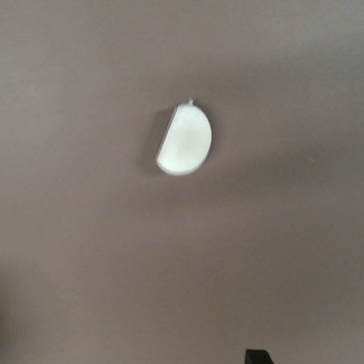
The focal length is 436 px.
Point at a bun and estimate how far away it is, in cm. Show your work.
Pixel: (183, 139)
Opposite edges: (174, 175), (200, 107)
Size in pixels = sqrt((200 - 174)^2 + (175 - 107)^2) = 73 px
Real size: about 6.4 cm
Depth = focal length * real size / size in pixels = 436 * 6.4 / 73 = 38.2 cm
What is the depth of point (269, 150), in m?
0.422
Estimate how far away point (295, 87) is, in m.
0.407
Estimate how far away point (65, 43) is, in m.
0.391
